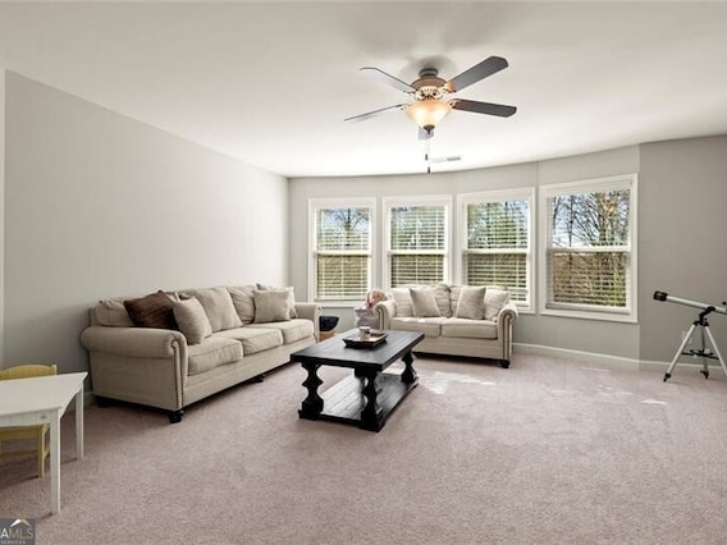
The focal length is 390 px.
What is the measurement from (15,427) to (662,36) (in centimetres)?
465

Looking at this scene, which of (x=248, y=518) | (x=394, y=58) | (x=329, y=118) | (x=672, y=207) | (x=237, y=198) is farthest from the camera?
(x=237, y=198)

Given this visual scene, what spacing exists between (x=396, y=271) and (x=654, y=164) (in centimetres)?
361

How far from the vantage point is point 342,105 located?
3.53m

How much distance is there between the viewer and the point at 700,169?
14.6ft

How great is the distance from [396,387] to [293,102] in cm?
278

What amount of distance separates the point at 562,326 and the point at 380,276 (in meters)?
2.71

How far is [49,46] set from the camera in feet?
8.56

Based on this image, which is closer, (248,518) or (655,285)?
(248,518)

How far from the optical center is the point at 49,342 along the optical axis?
328 cm

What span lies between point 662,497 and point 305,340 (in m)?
3.65

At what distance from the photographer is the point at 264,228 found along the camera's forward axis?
6.04 metres

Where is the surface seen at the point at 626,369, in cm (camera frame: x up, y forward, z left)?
(-115, 469, -314)

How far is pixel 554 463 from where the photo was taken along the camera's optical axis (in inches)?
97.3

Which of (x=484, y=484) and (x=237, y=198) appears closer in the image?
(x=484, y=484)

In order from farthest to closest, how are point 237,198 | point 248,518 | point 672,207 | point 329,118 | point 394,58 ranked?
point 237,198, point 672,207, point 329,118, point 394,58, point 248,518

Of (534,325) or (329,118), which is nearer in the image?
(329,118)

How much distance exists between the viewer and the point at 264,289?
17.1ft

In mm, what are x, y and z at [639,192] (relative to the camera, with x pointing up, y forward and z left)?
(947, 4653, -3263)

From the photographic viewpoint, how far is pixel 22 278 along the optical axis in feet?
10.1

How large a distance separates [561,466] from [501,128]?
3192 mm

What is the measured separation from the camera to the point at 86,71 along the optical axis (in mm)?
2930

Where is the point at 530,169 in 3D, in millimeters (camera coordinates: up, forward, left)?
(1437, 5489, -2329)
